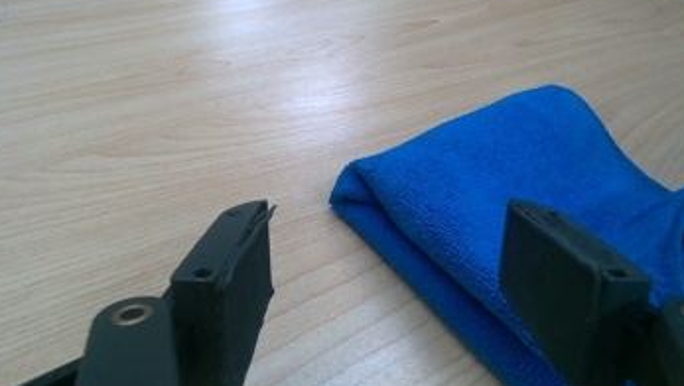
What's farther from the viewpoint: point 162,168 or point 225,32? -> point 225,32
how far away is point 369,136 from the camera in this shot -> 0.229m
Can you estimate how far point 46,136 is from point 371,231? -> 0.159m
